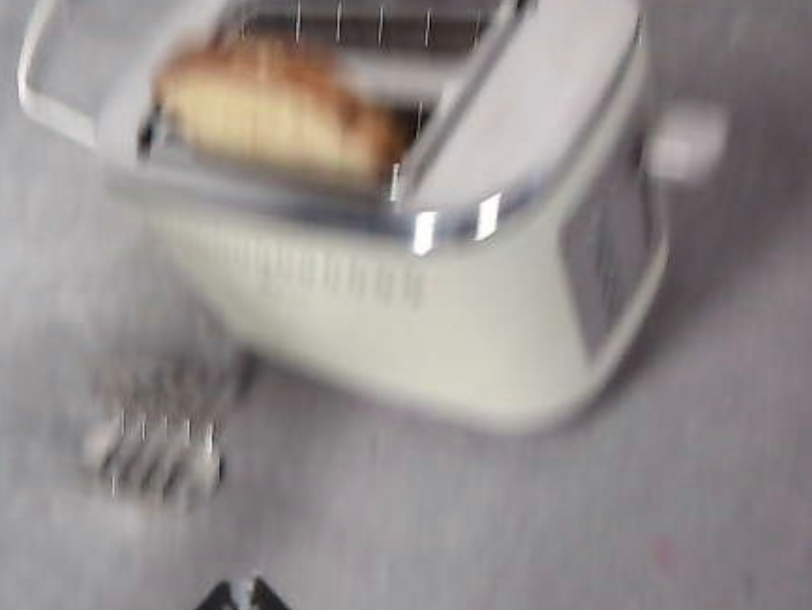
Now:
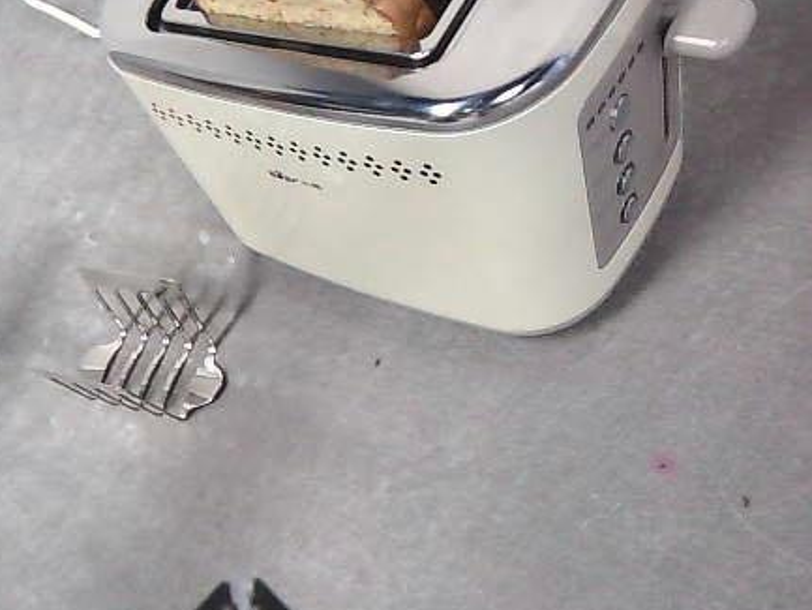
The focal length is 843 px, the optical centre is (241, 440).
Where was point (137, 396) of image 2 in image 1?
[137, 480]
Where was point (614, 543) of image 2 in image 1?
out of view
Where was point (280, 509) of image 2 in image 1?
hidden
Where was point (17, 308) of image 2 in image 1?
[20, 397]
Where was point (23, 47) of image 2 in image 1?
[30, 149]
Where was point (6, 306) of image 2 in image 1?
[9, 395]
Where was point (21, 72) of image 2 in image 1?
[28, 172]
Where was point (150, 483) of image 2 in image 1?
[150, 571]
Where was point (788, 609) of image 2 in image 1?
out of view
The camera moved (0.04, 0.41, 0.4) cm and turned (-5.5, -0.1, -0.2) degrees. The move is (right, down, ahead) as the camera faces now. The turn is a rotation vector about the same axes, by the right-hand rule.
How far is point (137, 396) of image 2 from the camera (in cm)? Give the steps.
Same point in image 1: (137, 480)
Lens distortion: small
Without the rotation = (137, 480) rotated by (5.5, 0.1, 0.2) degrees = (138, 399)
Disparity in y = 399 - 396 = 3 px, too small to triangulate
Depth by eye: about 53.8 cm
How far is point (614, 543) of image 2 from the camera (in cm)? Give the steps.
Same point in image 1: out of view, so can't triangulate
Depth by eye: about 39.0 cm
